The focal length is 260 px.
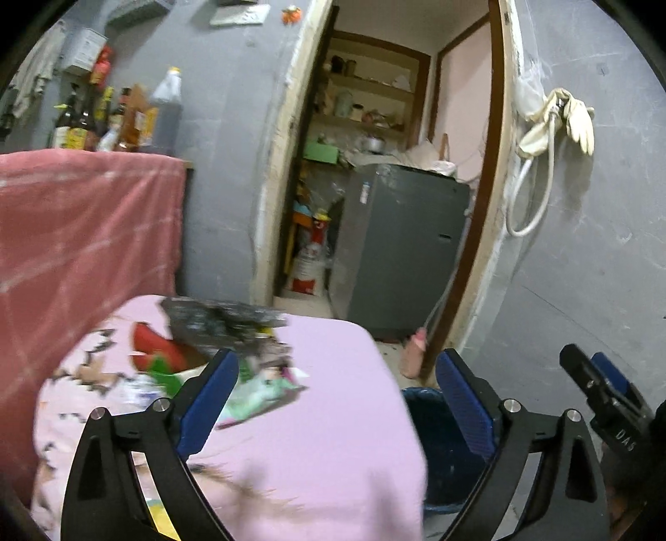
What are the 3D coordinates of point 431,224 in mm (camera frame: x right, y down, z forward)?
(440, -258, 1086)

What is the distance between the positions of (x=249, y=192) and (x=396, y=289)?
0.811m

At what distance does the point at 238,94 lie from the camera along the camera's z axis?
1.669 feet

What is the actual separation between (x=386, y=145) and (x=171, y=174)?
1.747m

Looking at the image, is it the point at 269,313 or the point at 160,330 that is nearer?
the point at 269,313

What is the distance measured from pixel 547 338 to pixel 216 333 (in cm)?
83.4

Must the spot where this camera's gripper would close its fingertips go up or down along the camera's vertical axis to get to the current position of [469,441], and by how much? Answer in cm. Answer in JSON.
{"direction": "down", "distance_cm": 2.3}

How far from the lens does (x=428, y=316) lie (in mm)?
1250

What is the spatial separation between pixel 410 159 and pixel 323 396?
5.563 feet

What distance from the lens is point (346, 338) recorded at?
0.407m

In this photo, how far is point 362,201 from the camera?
111.2 cm

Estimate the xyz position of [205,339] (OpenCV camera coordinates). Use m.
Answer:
(-0.113, 0.051, 0.198)

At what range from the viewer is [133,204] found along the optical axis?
333mm

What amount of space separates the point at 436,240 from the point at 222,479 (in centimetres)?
117.6

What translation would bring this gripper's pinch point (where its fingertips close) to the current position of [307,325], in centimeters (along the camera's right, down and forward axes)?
(-4.5, 4.1, 29.4)

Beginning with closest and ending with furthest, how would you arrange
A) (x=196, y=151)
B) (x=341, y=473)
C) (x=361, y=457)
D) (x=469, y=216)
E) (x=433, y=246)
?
(x=341, y=473)
(x=361, y=457)
(x=196, y=151)
(x=469, y=216)
(x=433, y=246)

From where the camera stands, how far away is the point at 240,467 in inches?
6.44

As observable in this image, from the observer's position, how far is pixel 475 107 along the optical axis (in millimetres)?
1006

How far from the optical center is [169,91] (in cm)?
37.2

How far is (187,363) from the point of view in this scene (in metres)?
0.223

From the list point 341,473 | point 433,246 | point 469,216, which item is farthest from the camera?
point 433,246

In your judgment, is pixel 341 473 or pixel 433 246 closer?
pixel 341 473

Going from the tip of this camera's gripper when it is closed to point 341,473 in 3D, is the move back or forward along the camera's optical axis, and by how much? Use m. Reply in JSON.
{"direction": "forward", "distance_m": 0.049}

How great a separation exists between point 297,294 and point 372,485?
1.501 meters

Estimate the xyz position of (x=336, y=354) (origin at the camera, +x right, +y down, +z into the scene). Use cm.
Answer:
(0.4, 10.7, 36.1)

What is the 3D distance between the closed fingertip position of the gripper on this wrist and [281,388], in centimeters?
14.6

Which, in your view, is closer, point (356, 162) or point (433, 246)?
point (433, 246)
